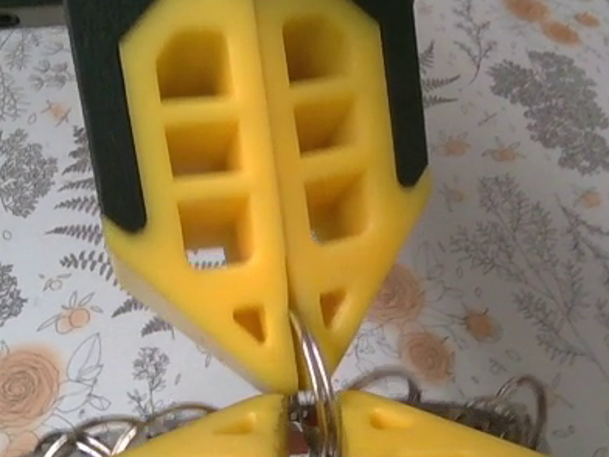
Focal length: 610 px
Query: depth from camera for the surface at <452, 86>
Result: about 18 inches
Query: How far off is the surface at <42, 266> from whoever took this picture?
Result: about 13 inches
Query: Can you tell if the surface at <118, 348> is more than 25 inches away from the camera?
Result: no
